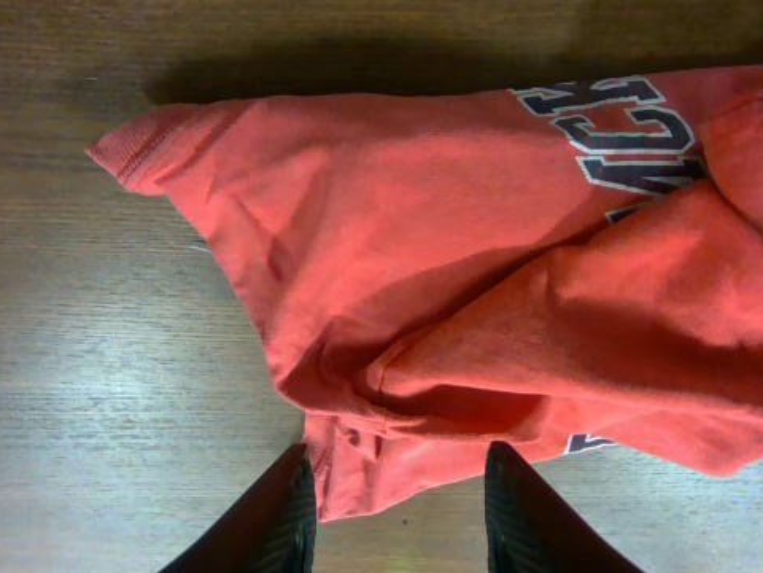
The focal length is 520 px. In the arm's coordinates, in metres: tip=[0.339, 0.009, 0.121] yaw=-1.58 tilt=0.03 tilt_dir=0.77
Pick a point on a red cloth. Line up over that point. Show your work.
Red cloth: at (474, 315)
Spot straight below the gripper: (406, 266)
Offset right in the picture: about 0.023 m
Offset up in the picture: about -0.014 m
Picture right, in the arm's axes = (cos(yaw), sin(yaw)) = (cos(-1.58), sin(-1.58)) = (-0.009, -1.000)
Picture up, in the arm's axes = (-sin(yaw), cos(yaw)) = (1.000, -0.009)
Move = offset right * picture right + offset up * picture up = 0.023 * (-0.009, -1.000) + (-0.014) * (1.000, -0.009) = (-0.014, -0.023) m
New position = tip + move = (0.339, 0.009) + (-0.014, -0.023) = (0.325, -0.014) m
Length of the move = sqrt((-0.014)^2 + (-0.023)^2) = 0.027 m
Lined up before moving (within 0.02 m)? 0.027 >= 0.02, so no
